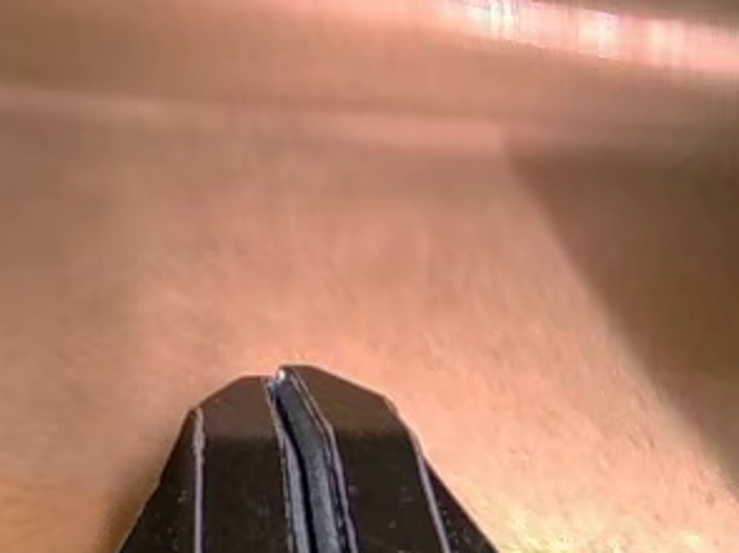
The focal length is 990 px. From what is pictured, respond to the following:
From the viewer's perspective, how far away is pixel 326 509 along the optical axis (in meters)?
0.071

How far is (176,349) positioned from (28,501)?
0.090 ft

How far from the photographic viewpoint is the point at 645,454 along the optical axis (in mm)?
116

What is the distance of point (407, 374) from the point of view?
0.112 m

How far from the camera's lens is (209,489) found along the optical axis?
0.071 meters

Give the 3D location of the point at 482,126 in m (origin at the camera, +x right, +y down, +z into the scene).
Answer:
(0.015, -0.021, 0.148)

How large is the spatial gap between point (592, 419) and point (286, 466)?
0.169ft

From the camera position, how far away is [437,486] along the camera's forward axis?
0.074m

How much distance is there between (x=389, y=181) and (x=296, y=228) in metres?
0.017

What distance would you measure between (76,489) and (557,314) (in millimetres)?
67

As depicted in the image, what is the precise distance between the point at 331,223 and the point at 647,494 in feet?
0.160

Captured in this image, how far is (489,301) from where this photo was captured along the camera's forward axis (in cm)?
12.6

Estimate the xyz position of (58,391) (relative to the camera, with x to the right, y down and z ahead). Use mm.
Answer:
(-32, 12, 99)

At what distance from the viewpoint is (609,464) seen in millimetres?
112

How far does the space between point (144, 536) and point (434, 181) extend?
0.082 meters

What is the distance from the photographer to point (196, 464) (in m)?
0.073

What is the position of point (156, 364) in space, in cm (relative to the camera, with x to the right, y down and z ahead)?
(-2.3, 1.0, 10.6)

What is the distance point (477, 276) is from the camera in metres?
0.129
